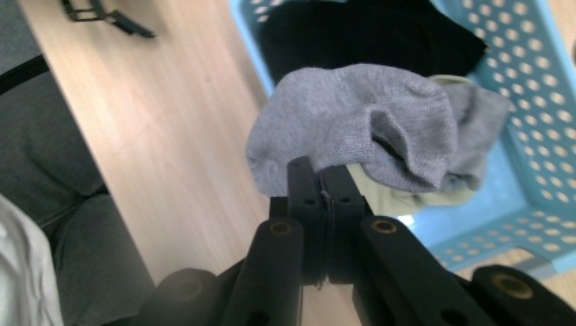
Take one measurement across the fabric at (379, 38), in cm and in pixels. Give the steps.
Actual size ≈ 20.0 cm
Opposite edges: (260, 42), (473, 35)
Size in pixels = sqrt((473 - 260)^2 + (42 - 35)^2) = 213 px
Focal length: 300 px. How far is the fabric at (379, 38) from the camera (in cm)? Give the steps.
Depth = focal length * actual size / size in pixels = 300 * 20.0 / 213 = 28.2 cm
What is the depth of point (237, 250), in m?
0.319
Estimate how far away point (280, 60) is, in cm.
27.3
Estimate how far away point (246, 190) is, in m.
0.314
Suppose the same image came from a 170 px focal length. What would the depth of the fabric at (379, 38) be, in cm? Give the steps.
Depth = focal length * actual size / size in pixels = 170 * 20.0 / 213 = 16.0 cm
